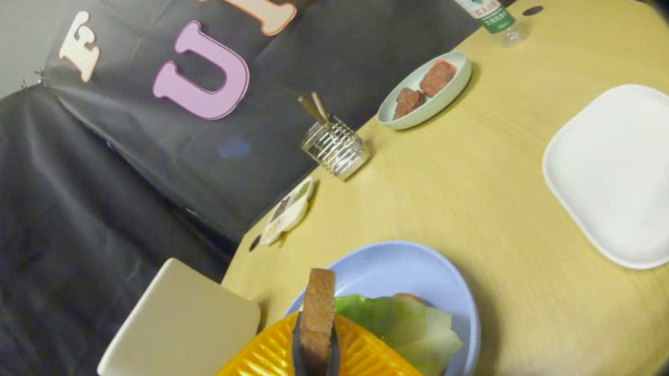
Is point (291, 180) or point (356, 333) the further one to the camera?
point (291, 180)

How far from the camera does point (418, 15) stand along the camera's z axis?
615mm

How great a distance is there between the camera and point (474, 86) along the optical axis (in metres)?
0.39

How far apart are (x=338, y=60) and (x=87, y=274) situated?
0.99 metres

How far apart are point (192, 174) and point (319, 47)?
0.66 metres

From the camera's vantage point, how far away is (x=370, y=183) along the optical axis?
43.4 centimetres

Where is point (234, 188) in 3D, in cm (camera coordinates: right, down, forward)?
(-35.3, -0.3, 96.7)

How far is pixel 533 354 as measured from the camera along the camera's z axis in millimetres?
100

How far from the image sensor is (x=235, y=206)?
100.2 cm

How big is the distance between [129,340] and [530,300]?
1.146 feet

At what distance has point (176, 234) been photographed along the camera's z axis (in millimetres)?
860

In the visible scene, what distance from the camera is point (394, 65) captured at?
712mm

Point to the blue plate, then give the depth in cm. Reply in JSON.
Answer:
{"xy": [403, 267], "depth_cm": 23.0}

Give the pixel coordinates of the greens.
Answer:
(403, 327)

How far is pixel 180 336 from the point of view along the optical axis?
0.24 m

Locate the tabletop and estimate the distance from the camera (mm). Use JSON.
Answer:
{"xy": [495, 220], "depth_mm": 203}

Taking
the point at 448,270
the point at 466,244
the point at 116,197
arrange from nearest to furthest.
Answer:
1. the point at 448,270
2. the point at 466,244
3. the point at 116,197

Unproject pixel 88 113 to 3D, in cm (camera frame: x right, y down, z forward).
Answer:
(-102.3, -38.9, 82.4)

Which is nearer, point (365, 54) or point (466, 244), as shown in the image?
point (466, 244)

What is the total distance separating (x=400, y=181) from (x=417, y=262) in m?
0.17
